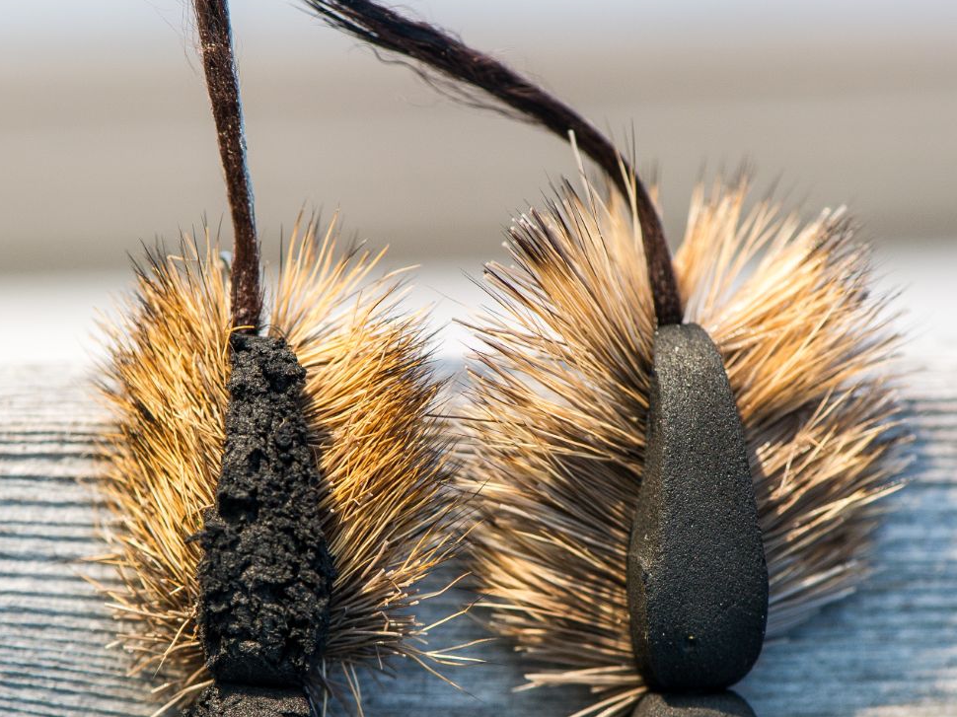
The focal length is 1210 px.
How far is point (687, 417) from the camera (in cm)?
9.5
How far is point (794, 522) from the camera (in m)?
0.101
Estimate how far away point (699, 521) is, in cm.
9.4
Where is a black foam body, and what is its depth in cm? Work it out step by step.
Location: (695, 526)
Edges: (691, 324), (698, 688)
Span in the image = √((698 − 691)² + (688 − 324)²) = 364 px
Real span ≈ 2.8 cm
Distance = focal length × real span / span in the image = 1210 × 2.8 / 364 = 9.3 cm
